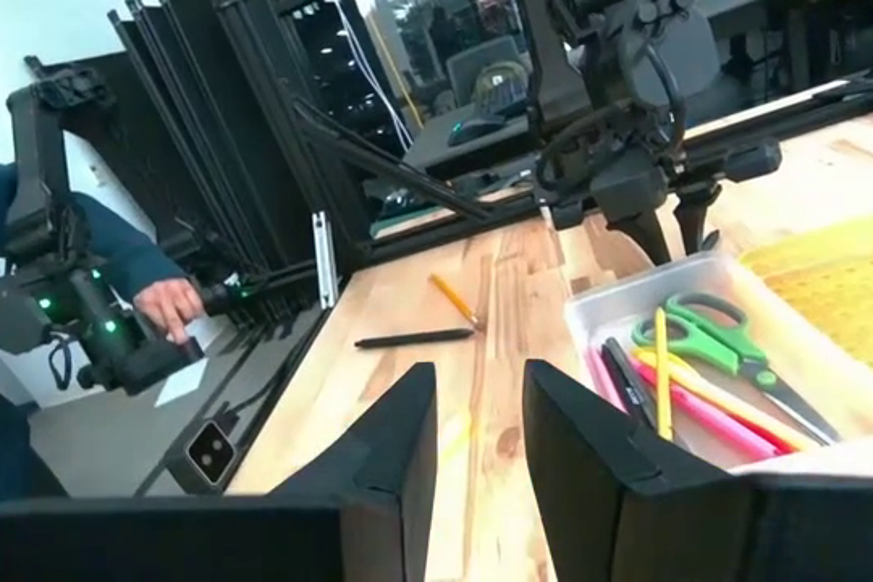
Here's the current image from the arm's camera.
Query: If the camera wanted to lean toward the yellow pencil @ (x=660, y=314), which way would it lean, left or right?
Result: right
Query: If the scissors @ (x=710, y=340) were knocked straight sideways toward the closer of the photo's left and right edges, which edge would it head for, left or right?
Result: right
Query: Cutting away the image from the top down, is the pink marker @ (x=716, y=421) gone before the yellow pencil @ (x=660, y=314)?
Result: no
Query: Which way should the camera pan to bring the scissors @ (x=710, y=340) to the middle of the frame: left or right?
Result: right
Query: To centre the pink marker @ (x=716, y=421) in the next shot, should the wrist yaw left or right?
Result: right
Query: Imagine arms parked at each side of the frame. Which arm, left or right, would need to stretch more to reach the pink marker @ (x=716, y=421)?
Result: left
